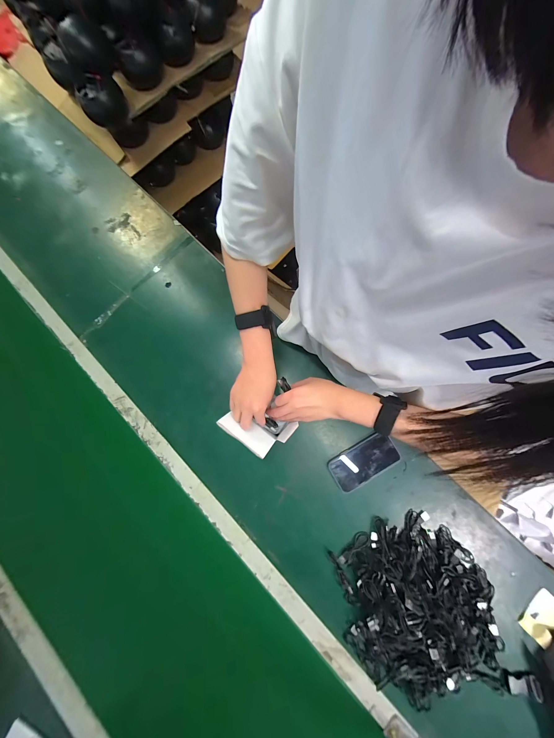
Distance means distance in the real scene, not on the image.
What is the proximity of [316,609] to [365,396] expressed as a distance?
1.497 feet

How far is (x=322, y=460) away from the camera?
538 mm

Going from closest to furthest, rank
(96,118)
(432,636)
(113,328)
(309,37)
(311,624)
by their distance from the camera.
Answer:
(309,37) → (432,636) → (311,624) → (113,328) → (96,118)

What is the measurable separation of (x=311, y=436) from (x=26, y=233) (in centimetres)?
91.9

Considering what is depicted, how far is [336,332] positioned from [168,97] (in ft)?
3.415

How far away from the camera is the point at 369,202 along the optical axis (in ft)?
0.640

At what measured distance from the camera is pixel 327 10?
5.52 inches

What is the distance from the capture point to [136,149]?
849 mm

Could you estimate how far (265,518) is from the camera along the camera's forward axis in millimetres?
515

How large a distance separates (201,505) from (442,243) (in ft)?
1.950

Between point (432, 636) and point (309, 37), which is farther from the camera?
point (432, 636)

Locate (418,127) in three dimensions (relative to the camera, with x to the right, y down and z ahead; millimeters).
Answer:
(88, -151, 152)

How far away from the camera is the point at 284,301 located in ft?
4.048

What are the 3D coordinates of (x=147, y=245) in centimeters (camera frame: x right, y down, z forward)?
(-35.0, -33.5, 65.5)

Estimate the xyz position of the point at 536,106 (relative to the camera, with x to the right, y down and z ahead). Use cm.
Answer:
(12.4, -12.6, 11.7)

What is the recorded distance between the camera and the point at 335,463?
20.69 inches

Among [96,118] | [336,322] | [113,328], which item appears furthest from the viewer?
[96,118]

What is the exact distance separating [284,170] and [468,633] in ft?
2.444

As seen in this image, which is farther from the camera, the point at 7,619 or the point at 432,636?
the point at 7,619

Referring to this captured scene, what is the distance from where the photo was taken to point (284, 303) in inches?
48.64

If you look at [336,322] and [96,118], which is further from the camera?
[96,118]

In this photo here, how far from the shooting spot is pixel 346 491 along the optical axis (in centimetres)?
51.1

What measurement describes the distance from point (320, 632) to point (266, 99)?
78.7cm
